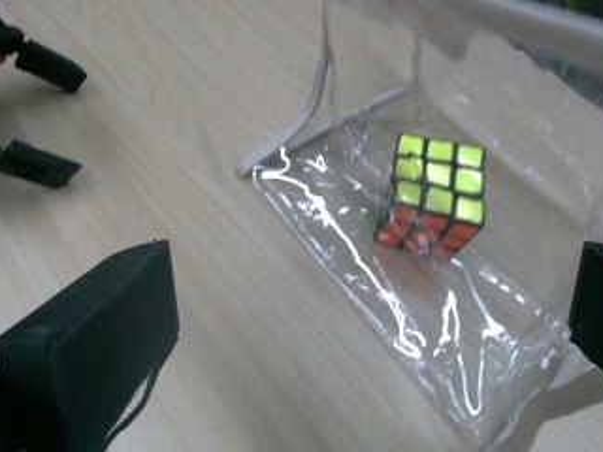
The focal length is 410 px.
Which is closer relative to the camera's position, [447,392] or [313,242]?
[447,392]

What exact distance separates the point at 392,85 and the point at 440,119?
0.184ft

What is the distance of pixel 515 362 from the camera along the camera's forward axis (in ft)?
0.798

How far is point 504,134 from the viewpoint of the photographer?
35.7cm

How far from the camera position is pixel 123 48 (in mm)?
374

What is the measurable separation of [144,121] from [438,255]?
245 millimetres

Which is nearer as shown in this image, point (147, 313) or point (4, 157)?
point (147, 313)

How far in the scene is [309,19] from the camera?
16.76 inches

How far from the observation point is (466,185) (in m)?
0.240

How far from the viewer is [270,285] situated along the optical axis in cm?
26.2

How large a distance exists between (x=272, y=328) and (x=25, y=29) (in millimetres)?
349

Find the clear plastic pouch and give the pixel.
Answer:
[360, 247]

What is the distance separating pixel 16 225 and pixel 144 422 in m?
0.153

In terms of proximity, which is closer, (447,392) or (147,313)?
(147,313)

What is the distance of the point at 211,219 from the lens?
0.285 m

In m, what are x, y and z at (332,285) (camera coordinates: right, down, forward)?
(0.021, 0.038, 0.264)

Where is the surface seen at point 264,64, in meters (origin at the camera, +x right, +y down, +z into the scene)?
(-0.033, -0.148, 0.379)

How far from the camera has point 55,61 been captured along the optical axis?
31.5 cm
